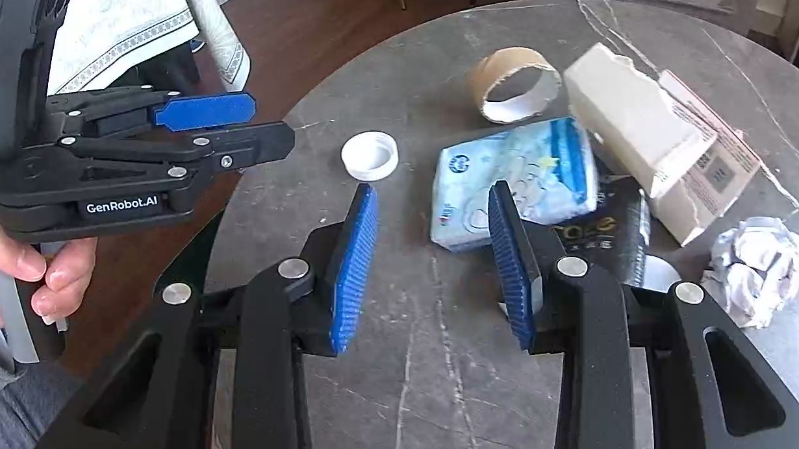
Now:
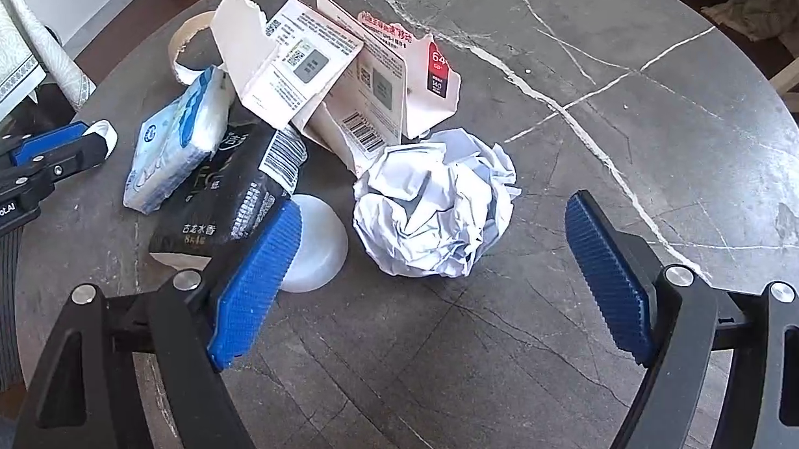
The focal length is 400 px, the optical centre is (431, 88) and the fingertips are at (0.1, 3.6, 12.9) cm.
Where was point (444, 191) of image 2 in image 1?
[785, 267]
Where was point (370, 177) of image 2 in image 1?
[735, 250]
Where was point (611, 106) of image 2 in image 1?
out of view
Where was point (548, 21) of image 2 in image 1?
[783, 127]
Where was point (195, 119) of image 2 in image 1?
[585, 177]
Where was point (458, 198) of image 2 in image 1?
[794, 270]
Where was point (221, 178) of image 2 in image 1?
[611, 239]
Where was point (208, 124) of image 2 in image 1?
[593, 184]
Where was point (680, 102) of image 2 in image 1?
out of view
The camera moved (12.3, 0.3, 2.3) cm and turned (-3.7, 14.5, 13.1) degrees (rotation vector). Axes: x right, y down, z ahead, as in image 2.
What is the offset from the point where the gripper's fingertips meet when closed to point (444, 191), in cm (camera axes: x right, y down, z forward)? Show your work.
Match in image 1: (785, 267)
Lens distortion: too large to triangulate
Depth ≈ 11.3 cm
Right of the camera = (x - centre x) * depth / focal length = (444 - 431) * 11.3 / 400 = 0.4 cm
Down from the camera = (y - centre y) * depth / focal length = (191 - 88) * 11.3 / 400 = 2.9 cm
From the fingertips = (right, down, depth) - fingertips = (0.4, 2.9, 11.3) - (0.1, 3.6, 12.9) = (0.3, -0.7, -1.6) cm
Between the fingers? maybe
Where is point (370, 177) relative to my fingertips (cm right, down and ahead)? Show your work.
Match in image 1: (735, 250)
Lens distortion: too large to triangulate
Depth ≈ 11.7 cm
Right of the camera = (x - centre x) * depth / focal length = (370 - 431) * 11.7 / 400 = -1.8 cm
Down from the camera = (y - centre y) * depth / focal length = (177 - 88) * 11.7 / 400 = 2.6 cm
From the fingertips = (right, down, depth) - fingertips = (-1.8, 2.6, 11.7) - (0.1, 3.6, 12.9) = (-1.9, -1.0, -1.2) cm
Between the fingers? maybe
